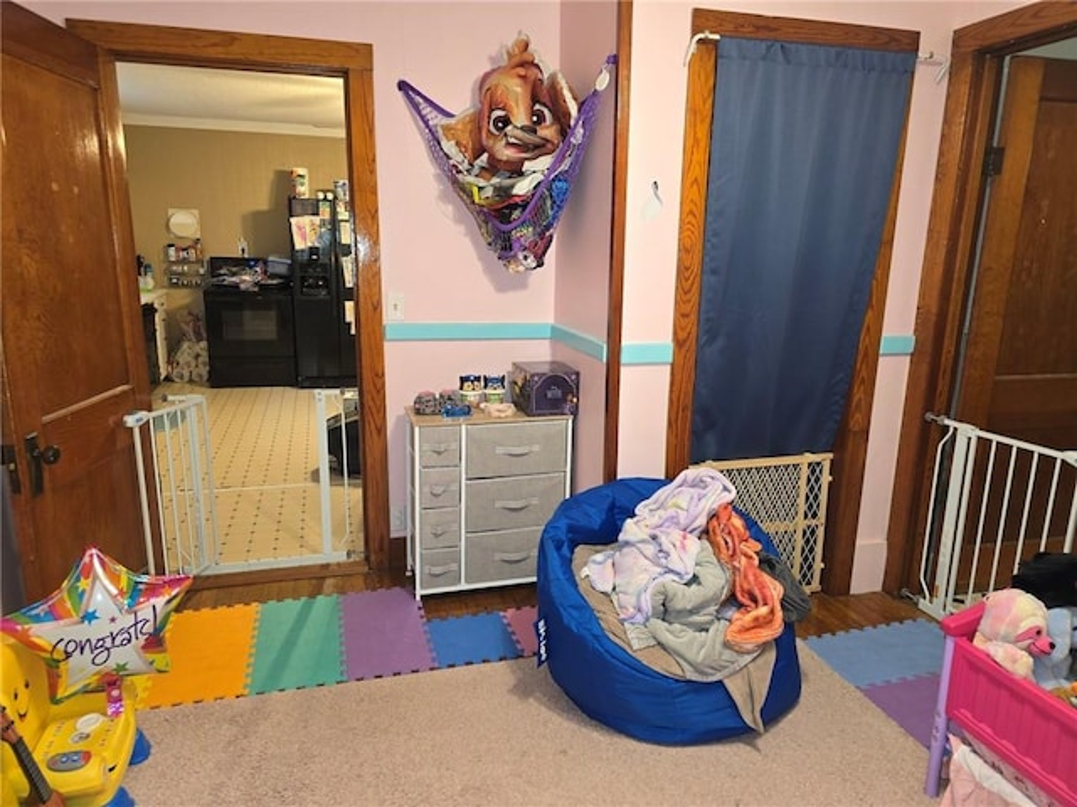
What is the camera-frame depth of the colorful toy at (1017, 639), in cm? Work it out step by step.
Edge pixels: (1015, 588), (1015, 676)
Real size across the view ≈ 21.0 cm
Size in pixels = 676 - 588 = 88 px
Focal length ≈ 730 px
Depth = focal length × real size / size in pixels = 730 × 21.0 / 88 = 174.2 cm
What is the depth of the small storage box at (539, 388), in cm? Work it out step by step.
Edge pixels: (508, 388), (579, 388)
Real size across the view ≈ 27.5 cm
Size in pixels = 579 - 508 = 71 px
Depth = focal length × real size / size in pixels = 730 × 27.5 / 71 = 282.7 cm
